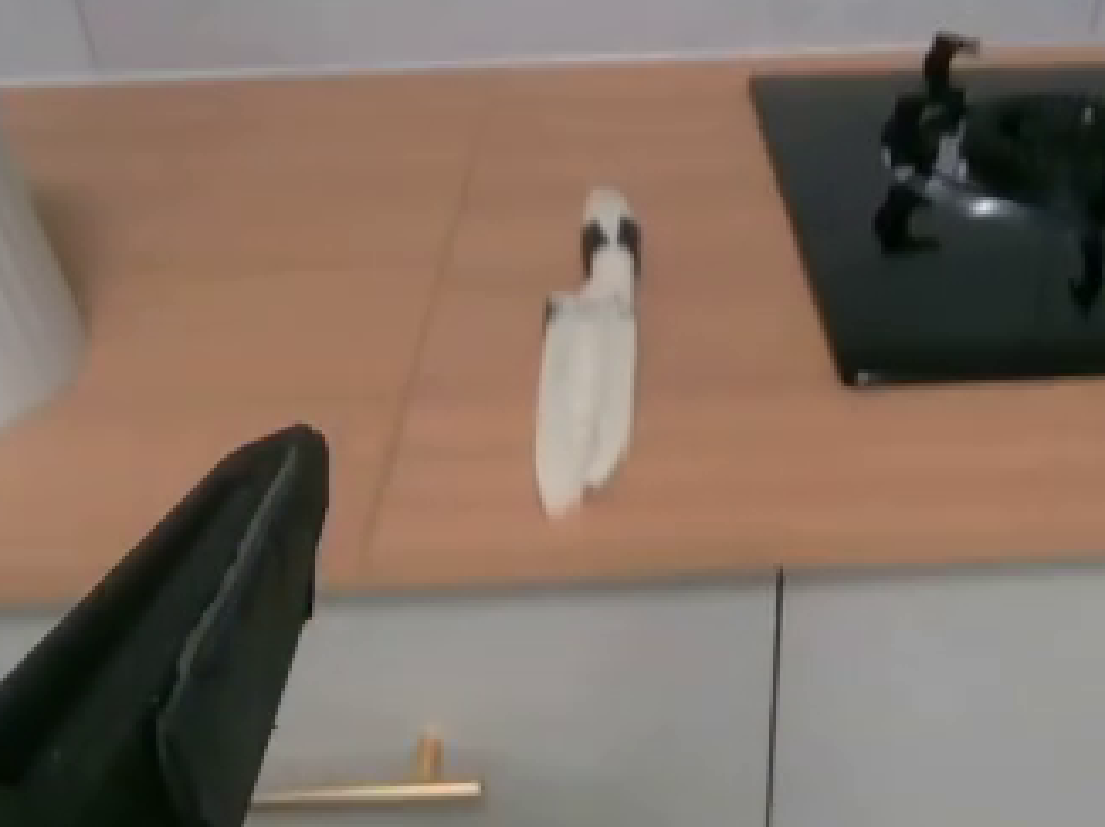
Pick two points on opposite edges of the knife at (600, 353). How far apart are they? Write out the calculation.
Physical size ≈ 4.1 cm
Edges: (545, 350), (636, 356)
Size in the image = √((636 − 545)² + (356 − 350)²) = 91 px
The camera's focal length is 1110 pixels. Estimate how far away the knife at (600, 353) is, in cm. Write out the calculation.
Distance from the camera = focal length × physical size ÷ size in the image = 1110 × 4.1 ÷ 91 = 50.0 cm
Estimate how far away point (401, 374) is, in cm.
49.2
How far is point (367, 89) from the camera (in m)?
0.814
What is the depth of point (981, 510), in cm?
41.4
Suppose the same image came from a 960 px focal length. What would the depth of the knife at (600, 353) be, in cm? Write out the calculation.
Distance from the camera = focal length × physical size ÷ size in the image = 960 × 4.1 ÷ 91 = 43.3 cm
